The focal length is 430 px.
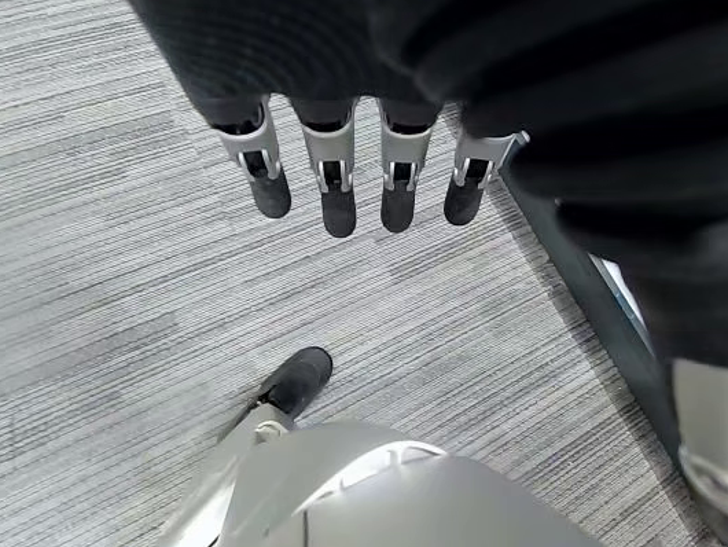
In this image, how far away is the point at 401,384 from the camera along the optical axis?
58.1 centimetres

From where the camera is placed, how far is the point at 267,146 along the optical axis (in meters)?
0.134

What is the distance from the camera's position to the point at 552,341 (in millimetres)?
638

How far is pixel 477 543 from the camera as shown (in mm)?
85

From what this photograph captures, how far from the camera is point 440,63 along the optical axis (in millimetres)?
64

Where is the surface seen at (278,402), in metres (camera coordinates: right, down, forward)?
(-0.100, 0.149, 0.498)

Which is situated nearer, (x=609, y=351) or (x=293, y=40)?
(x=293, y=40)

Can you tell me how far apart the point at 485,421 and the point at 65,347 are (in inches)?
21.22

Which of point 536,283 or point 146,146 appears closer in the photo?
point 146,146

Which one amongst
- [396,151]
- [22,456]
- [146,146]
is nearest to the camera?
[396,151]

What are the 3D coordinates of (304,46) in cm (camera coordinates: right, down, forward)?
(-1.0, -3.8, 7.3)

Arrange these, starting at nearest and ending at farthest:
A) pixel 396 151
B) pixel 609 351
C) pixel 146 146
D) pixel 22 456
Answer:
pixel 396 151 → pixel 22 456 → pixel 146 146 → pixel 609 351

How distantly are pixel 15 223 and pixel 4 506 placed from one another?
32.4 cm

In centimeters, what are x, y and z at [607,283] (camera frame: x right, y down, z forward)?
(34.5, 1.5, 60.8)

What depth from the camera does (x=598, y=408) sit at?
0.624m

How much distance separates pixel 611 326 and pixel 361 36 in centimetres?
68.9

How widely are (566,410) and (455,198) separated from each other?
55.8 cm

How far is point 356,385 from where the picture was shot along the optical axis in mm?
570

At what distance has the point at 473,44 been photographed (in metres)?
0.059

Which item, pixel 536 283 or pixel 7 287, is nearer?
pixel 7 287

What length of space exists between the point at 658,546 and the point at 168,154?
86.5cm

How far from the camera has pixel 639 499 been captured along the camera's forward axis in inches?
23.73

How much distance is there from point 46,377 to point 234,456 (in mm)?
369
